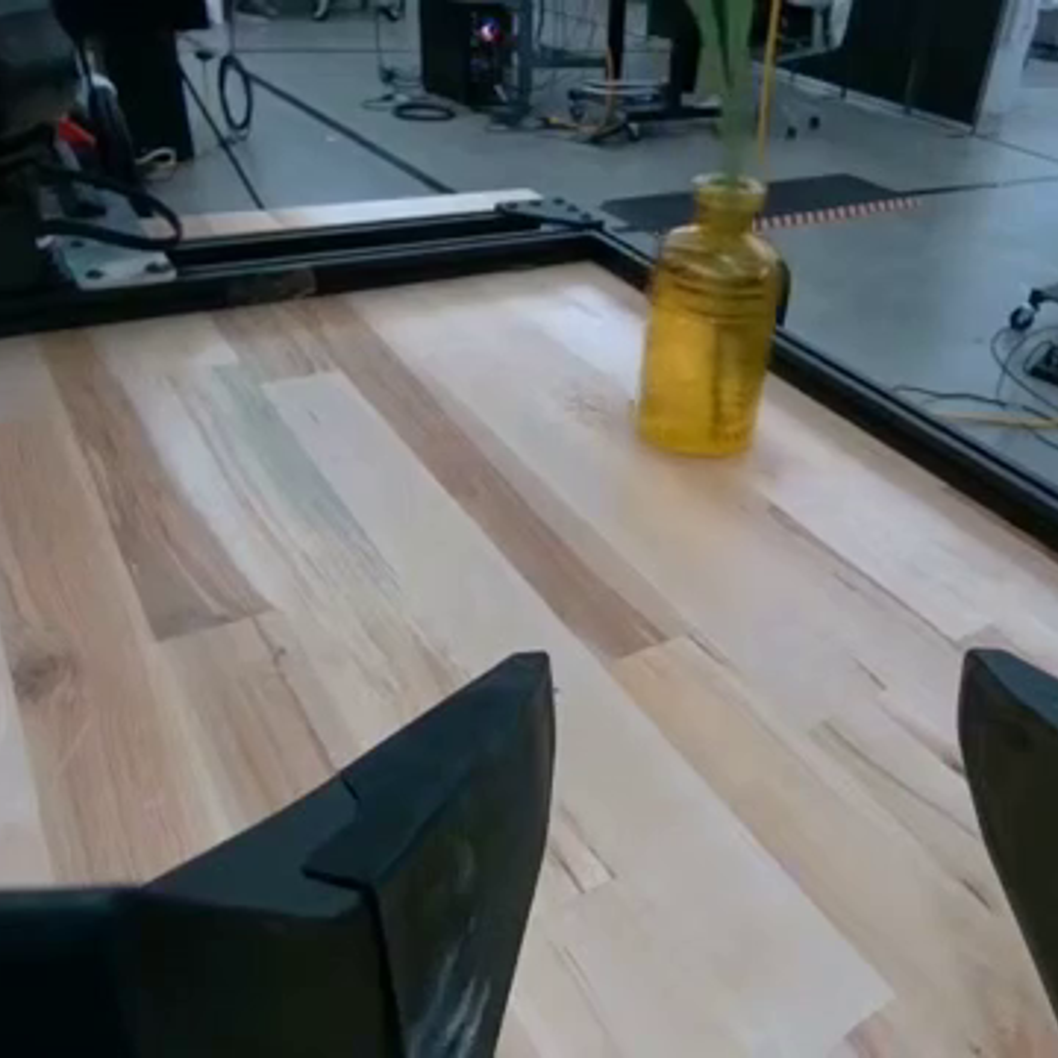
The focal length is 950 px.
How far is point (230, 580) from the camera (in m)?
0.364
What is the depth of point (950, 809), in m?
0.311
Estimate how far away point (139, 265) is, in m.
0.544
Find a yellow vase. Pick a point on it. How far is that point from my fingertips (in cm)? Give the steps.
Where the fingertips would meet: pixel (762, 695), depth ≈ 10.9 cm
Yellow vase: pixel (721, 265), depth ≈ 44.3 cm
Ahead = object depth - fingertip depth = 44.3 - 10.9 = 33.4 cm
Right of the fingertips ≈ 1.3 cm
Down from the fingertips ≈ -14.4 cm
Distance = sqrt(ahead^2 + right^2 + down^2) = sqrt(33.4^2 + 1.3^2 + (-14.4)^2) = 36.4 cm
